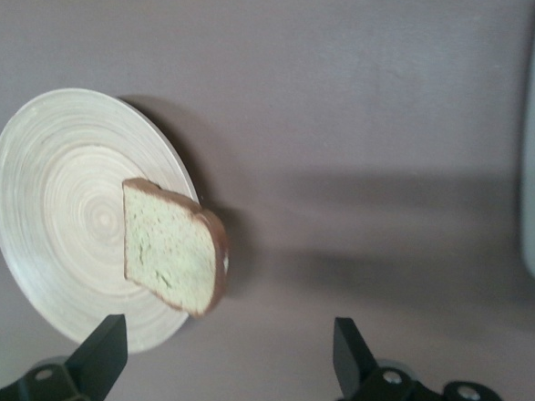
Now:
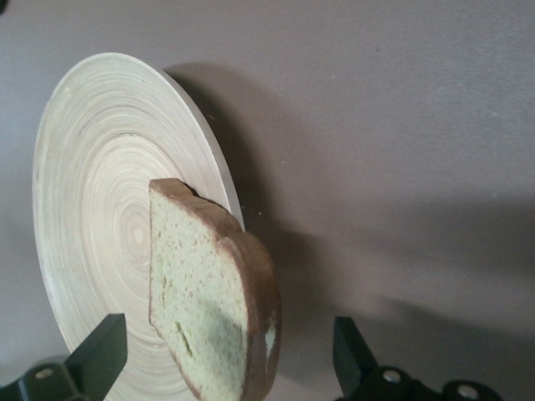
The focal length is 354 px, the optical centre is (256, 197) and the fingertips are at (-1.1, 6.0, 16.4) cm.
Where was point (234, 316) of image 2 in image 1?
[205, 255]
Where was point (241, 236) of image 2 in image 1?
[206, 212]
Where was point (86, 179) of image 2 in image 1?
[47, 179]
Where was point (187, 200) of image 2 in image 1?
[161, 193]
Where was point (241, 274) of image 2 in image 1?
[210, 232]
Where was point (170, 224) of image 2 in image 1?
[148, 209]
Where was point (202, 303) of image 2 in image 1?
[181, 253]
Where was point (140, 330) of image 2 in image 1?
[112, 288]
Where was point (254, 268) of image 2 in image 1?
[216, 228]
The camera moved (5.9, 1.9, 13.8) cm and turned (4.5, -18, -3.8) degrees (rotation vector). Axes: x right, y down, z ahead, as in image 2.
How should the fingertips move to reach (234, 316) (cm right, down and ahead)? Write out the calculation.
Same point in image 1: (205, 255)
Lens distortion: small
Without the rotation = (205, 255) rotated by (-4.5, 18, 3.8) degrees = (312, 285)
Disparity in x = 312 - 234 = 78 px
Pixels from centre = 312 - 256 = 56 px
Depth = (focal length · move right - pixels from centre · move ahead) / disparity = (354 · 5.9 - 56 · 13.8) / 78 = (2088.6 - 772.8) / 78 = 1315.8 / 78 = 16.9 cm
Right of the camera = (x - centre x) · depth / focal length = (234 - 256) · 16.9 / 354 = -1.1 cm
Down from the camera = (y - centre y) · depth / focal length = (316 - 197) · 16.9 / 354 = 5.7 cm
Offset = (right, down, depth) - fingertips = (-1.1, 5.7, 16.9) - (-1.1, 6.0, 16.4) = (0.0, -0.3, 0.5) cm
Between the fingers? maybe
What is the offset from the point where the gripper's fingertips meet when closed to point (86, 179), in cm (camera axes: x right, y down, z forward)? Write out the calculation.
Same point in image 1: (47, 179)
Lens distortion: small
Without the rotation = (47, 179) rotated by (-4.5, 18, 3.8) degrees = (178, 199)
Disparity in x = 178 - 86 = 92 px
Pixels from centre = 178 - 256 = -78 px
Depth = (focal length · move right - pixels from centre · move ahead) / disparity = (354 · 5.9 - (-78) · 13.8) / 92 = (2088.6 - (-1076.4)) / 92 = 3165 / 92 = 34.4 cm
Right of the camera ≈ -16.8 cm
Down from the camera ≈ -1.7 cm
Offset = (right, down, depth) - fingertips = (-16.8, -1.7, 34.4) - (-1.1, 6.0, 16.4) = (-15.7, -7.7, 18.0) cm
Between the fingers? no
